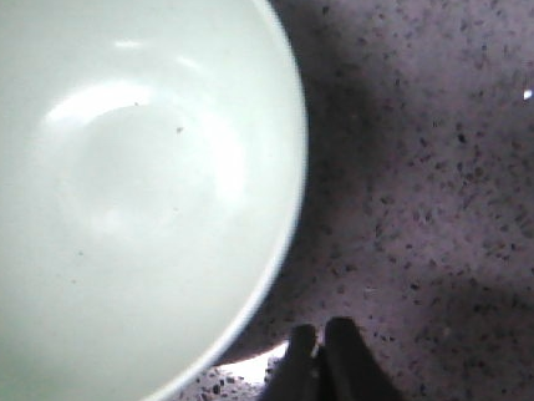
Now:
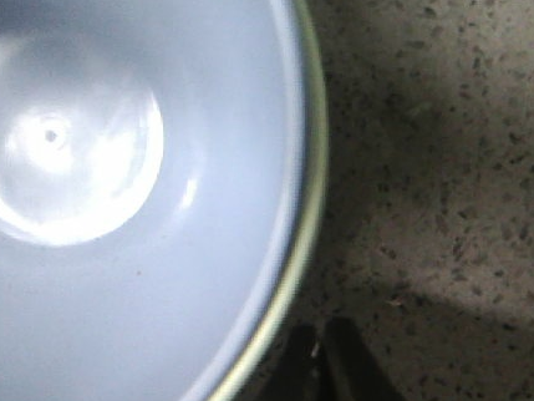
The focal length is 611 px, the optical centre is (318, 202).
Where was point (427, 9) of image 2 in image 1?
[360, 39]
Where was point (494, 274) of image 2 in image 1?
[406, 247]
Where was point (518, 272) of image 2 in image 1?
[424, 245]
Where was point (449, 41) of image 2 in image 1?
[377, 65]
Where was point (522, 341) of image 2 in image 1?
[425, 298]
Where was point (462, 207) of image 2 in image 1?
[383, 195]
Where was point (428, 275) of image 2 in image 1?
[356, 248]
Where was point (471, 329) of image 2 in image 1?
[387, 289]
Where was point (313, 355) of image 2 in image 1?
on the gripper
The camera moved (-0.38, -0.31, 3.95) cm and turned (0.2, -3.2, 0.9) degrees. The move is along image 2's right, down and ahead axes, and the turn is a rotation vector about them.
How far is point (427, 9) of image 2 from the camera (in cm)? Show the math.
In image 1: (360, 39)
Lens distortion: small
Without the rotation = (360, 39) rotated by (-0.2, 3.2, -0.9) degrees = (392, 40)
Shift in x = 392 − 427 = -35 px
Pixels from centre = 392 − 318 = 74 px
Depth = (focal length × move right − pixels from centre × move ahead) / shift = (611 × (-0.38) − 74 × 3.95) / (-35) = (-232.18 − 292.3) / (-35) = -524.48 / (-35) = 15.0 cm
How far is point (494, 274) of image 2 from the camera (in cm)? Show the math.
In image 1: (406, 247)
Lens distortion: small
Without the rotation = (406, 247) rotated by (-0.2, 3.2, -0.9) degrees = (442, 248)
Shift in x = 442 − 494 = -52 px
Pixels from centre = 442 − 318 = 124 px
Depth = (focal length × move right − pixels from centre × move ahead) / shift = (611 × (-0.38) − 124 × 3.95) / (-52) = (-232.18 − 489.8) / (-52) = -721.98 / (-52) = 13.9 cm
